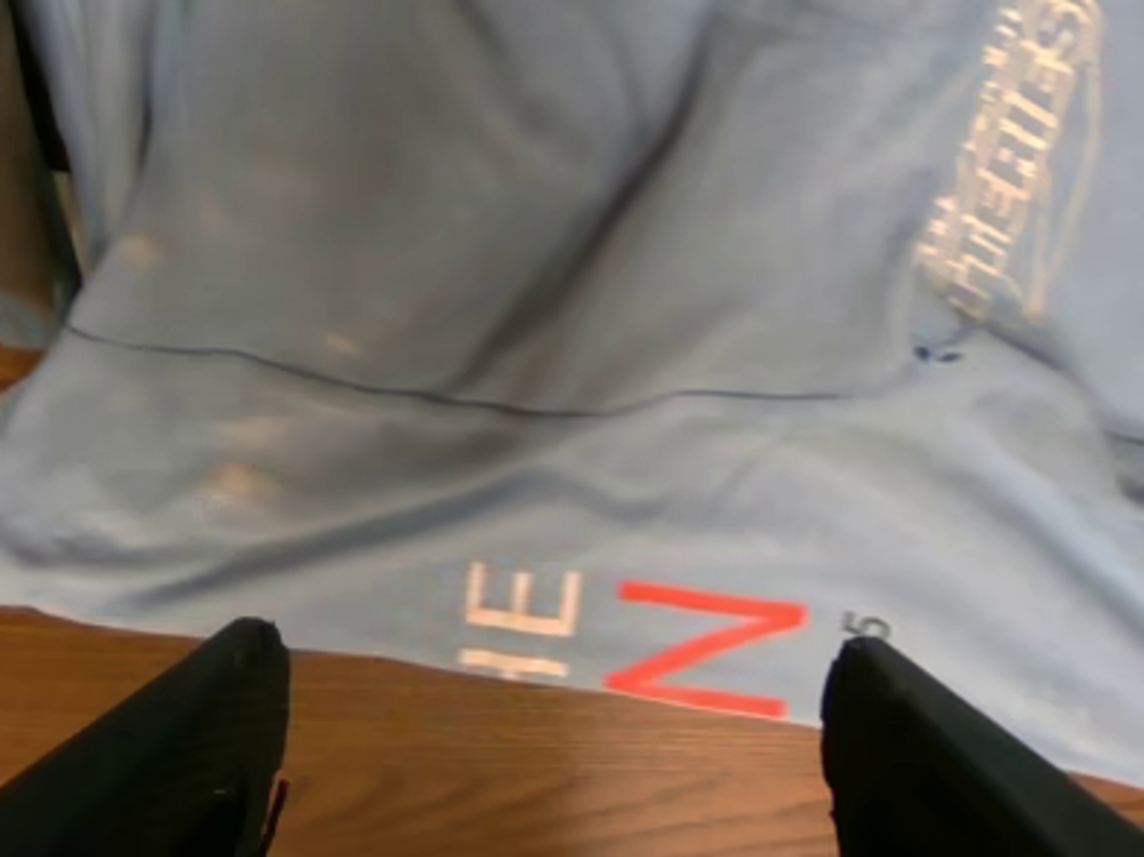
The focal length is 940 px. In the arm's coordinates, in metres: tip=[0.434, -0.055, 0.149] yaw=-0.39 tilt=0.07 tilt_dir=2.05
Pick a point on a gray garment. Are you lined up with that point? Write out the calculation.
Gray garment: pixel (653, 308)
Spot straight below the gripper: (593, 227)
Error right in the picture ≈ 0.015 m
Error up in the picture ≈ -0.022 m
Picture right, in the arm's axes = (cos(yaw), sin(yaw)) = (cos(-0.39), sin(-0.39)) = (0.925, -0.380)
Picture up, in the arm's axes = (-sin(yaw), cos(yaw)) = (0.380, 0.925)
Move = error right × picture right + error up × picture up = 0.015 × (0.925, -0.380) + (-0.022) × (0.380, 0.925) = (0.006, -0.026) m
Goal = tip + move = (0.434, -0.055) + (0.006, -0.026) = (0.440, -0.081) m
Length of the move = √(0.006² + (-0.026)²) = 0.027 m
Lined up (within 0.02 m)? 0.027 ≥ 0.02, so no
